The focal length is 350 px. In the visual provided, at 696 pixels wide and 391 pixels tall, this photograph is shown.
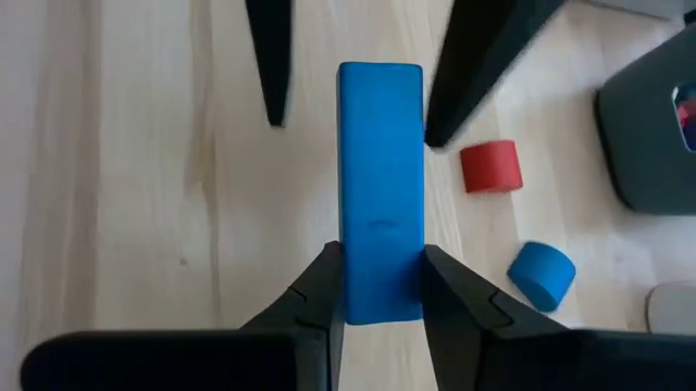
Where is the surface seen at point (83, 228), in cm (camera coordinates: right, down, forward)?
(-10.8, 1.3, 14.1)

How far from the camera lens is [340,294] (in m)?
0.080

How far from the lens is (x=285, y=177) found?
178 millimetres

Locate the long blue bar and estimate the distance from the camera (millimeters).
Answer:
(380, 186), 98 millimeters

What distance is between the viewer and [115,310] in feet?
0.459

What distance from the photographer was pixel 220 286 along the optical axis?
15.7 cm

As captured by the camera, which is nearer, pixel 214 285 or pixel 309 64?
pixel 214 285

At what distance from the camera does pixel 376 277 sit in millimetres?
99

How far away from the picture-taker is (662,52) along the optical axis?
0.244 meters

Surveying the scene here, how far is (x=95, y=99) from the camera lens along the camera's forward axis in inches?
5.97

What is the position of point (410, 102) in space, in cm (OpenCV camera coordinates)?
(1.7, -2.7, 9.9)

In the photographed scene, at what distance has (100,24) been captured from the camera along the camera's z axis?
0.520 feet

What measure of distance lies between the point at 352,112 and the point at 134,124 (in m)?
0.115

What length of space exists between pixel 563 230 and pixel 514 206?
48 millimetres

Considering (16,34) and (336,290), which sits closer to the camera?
(336,290)

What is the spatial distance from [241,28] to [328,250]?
0.144 m

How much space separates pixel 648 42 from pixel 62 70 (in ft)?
1.560

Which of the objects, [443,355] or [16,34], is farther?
[16,34]
